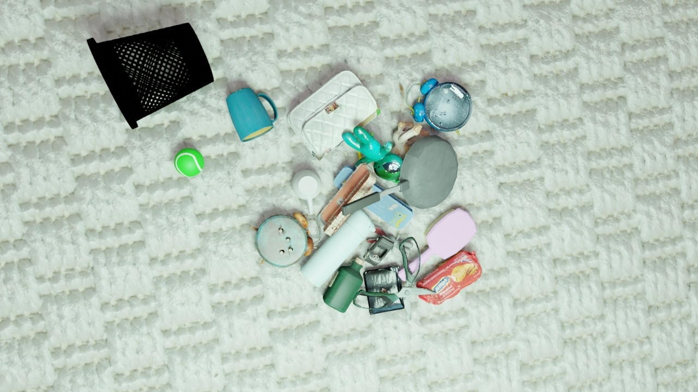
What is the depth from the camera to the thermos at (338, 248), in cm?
119.2
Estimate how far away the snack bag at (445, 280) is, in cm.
122.8
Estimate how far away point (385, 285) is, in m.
1.219
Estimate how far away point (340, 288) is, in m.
1.171
